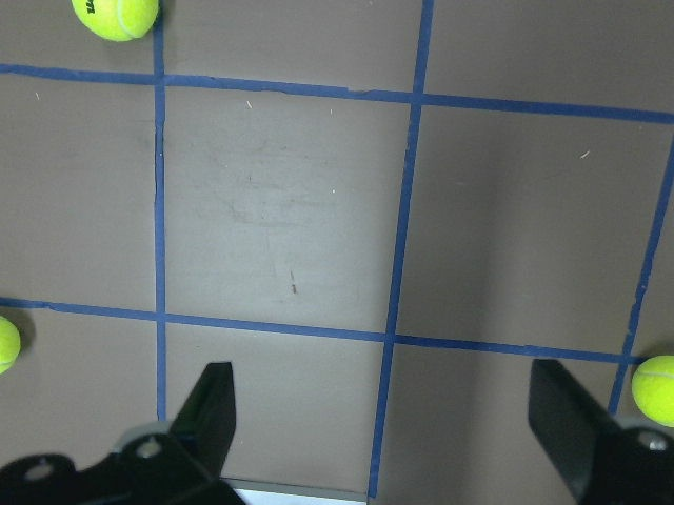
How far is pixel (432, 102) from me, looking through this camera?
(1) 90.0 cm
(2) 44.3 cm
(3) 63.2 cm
(2)
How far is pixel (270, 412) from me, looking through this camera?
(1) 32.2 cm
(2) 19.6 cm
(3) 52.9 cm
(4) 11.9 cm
(3)
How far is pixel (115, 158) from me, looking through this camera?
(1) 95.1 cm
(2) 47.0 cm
(2)
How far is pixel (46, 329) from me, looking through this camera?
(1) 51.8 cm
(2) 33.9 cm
(1)
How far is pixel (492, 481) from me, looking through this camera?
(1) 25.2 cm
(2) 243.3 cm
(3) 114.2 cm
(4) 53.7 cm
(4)
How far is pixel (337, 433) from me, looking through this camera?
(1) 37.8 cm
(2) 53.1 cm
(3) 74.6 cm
(2)
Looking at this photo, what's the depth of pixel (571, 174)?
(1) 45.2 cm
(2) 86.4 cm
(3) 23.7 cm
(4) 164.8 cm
(1)
